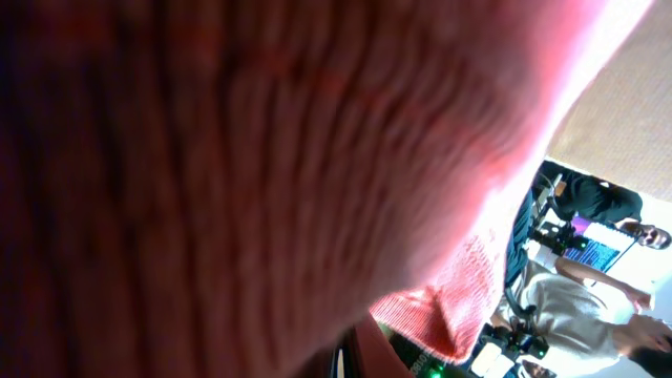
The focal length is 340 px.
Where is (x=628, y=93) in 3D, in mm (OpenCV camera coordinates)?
(470, -156, 548)

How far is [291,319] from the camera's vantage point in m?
0.064

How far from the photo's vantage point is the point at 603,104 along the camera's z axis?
0.573m

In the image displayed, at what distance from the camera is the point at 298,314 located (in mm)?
65

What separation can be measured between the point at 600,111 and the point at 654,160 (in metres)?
0.112

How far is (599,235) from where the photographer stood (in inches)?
77.07

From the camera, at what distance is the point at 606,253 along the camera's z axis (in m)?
1.948

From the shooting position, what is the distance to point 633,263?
2031 mm

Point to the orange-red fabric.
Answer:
(263, 158)

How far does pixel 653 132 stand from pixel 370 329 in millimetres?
695

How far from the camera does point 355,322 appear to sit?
0.239 ft

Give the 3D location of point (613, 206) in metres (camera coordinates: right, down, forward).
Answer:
(1.461, 0.089, 1.795)

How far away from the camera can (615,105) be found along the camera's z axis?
563mm
